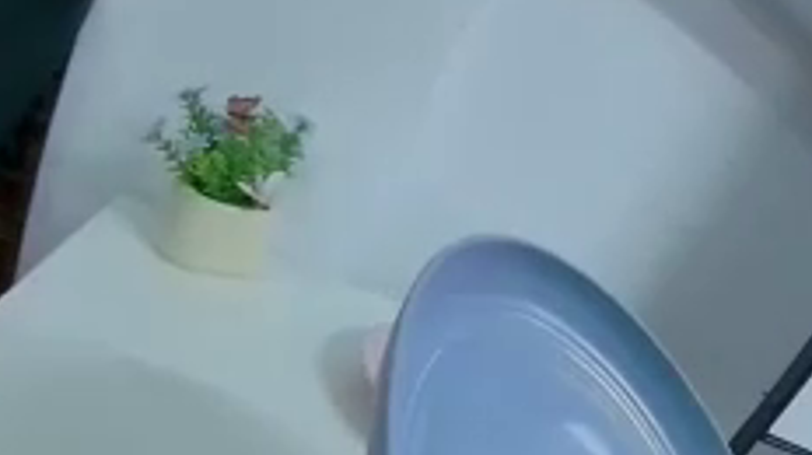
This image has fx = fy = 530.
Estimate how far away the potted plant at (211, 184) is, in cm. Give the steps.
True span ≈ 17.9 cm
Opposite edges: (184, 262), (243, 94)
Span in the image = √((243 - 184)² + (262 - 94)²) = 178 px
Depth = focal length × true span / span in the image = 530 × 17.9 / 178 = 53.3 cm
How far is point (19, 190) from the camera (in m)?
0.753
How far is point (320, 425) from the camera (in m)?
0.415
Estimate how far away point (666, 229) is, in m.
0.922
